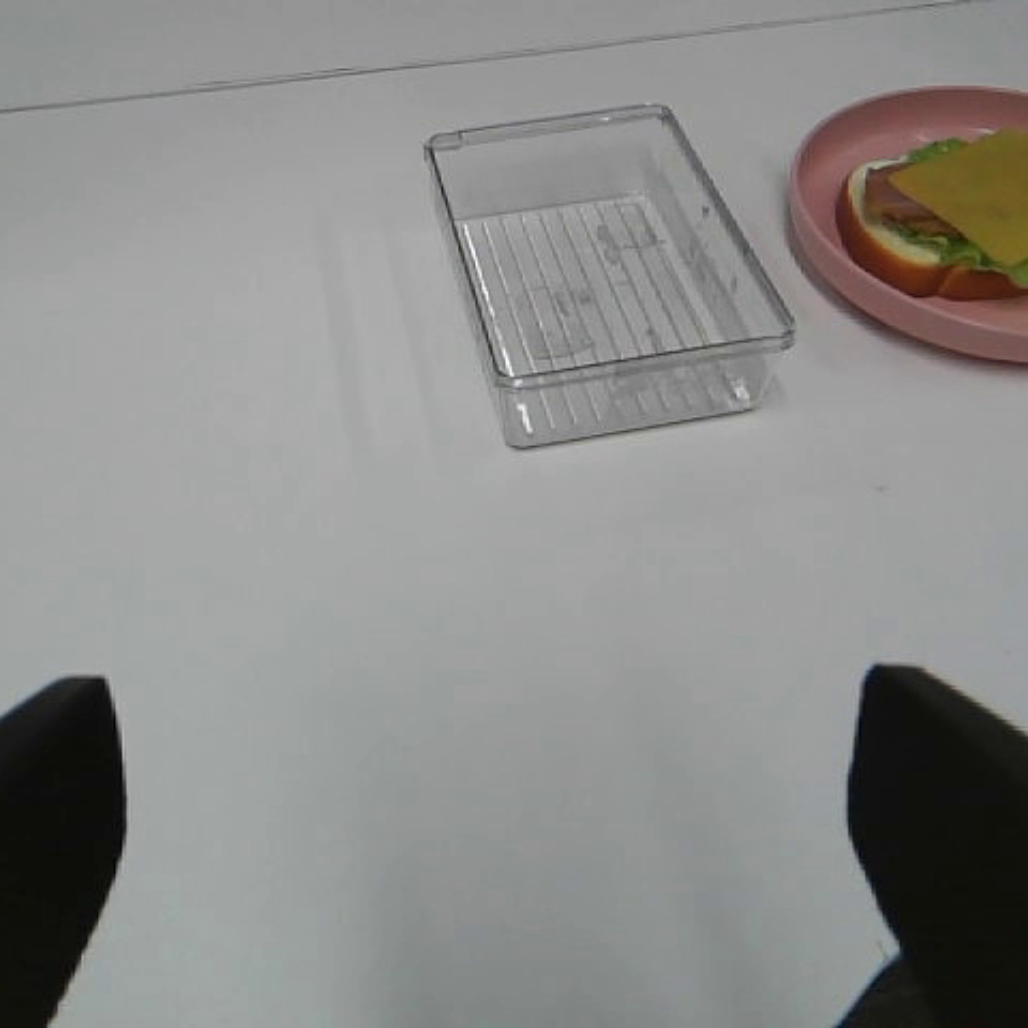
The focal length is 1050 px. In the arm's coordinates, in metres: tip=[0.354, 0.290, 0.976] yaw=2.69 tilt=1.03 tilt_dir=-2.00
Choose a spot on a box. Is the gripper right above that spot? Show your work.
Box: at (624, 305)
Spot straight below the gripper: below the image
Error right in the image ≈ 0.071 m
Error up in the image ≈ 0.349 m
Image right, in the arm's axes = (cos(yaw), sin(yaw)) = (cos(2.69), sin(2.69)) = (-0.900, 0.436)
Image up, in the arm's axes = (-sin(yaw), cos(yaw)) = (-0.436, -0.900)
Move = error right * image right + error up * image up = 0.071 * (-0.900, 0.436) + 0.349 * (-0.436, -0.900) = (-0.216, -0.283) m
Target = tip + move = (0.354, 0.290) + (-0.216, -0.283) = (0.138, 0.007) m
Distance to move = sqrt((-0.216)^2 + (-0.283)^2) = 0.356 m
Lined up (within 0.02 m)? 0.356 >= 0.02, so no
